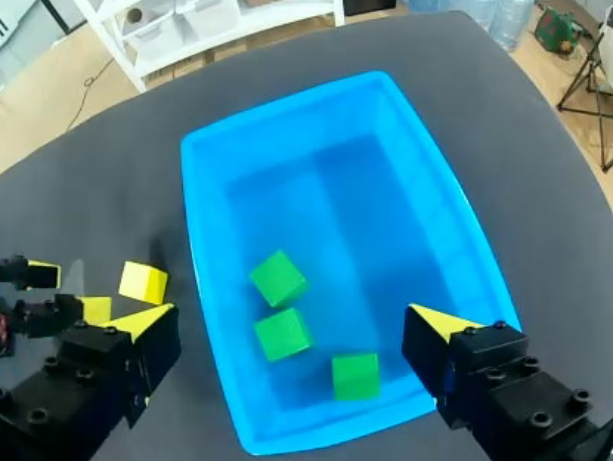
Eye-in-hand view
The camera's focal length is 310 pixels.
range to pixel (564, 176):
23.5 cm
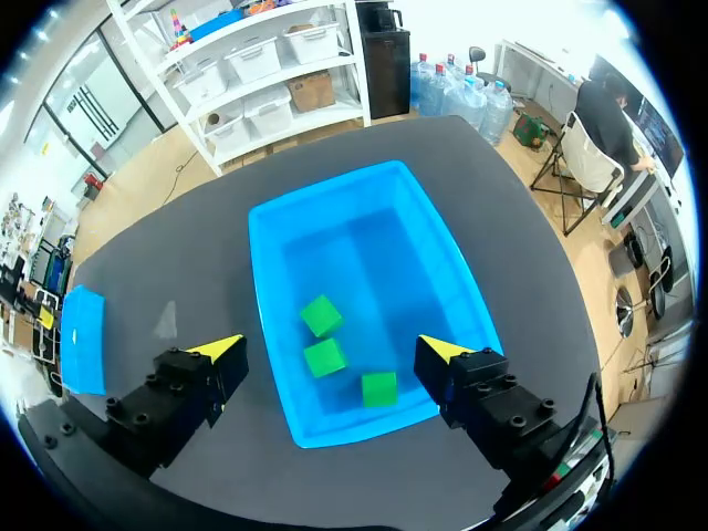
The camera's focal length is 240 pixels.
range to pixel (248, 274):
28.0 cm
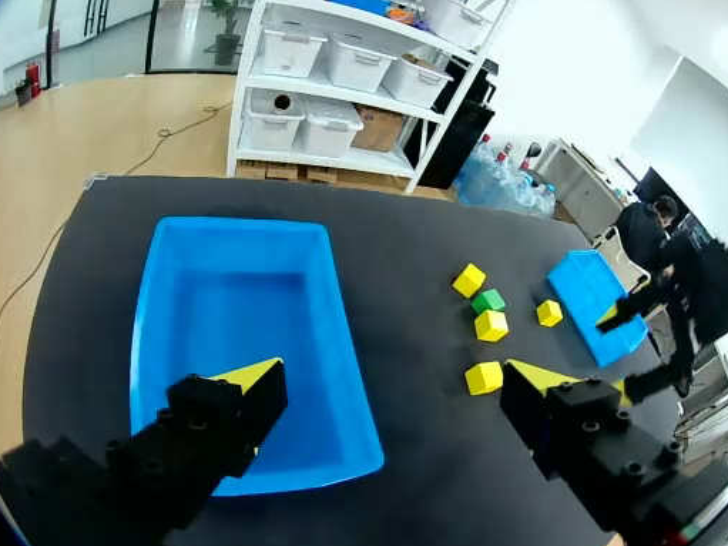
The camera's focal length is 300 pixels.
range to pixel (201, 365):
23.6 cm
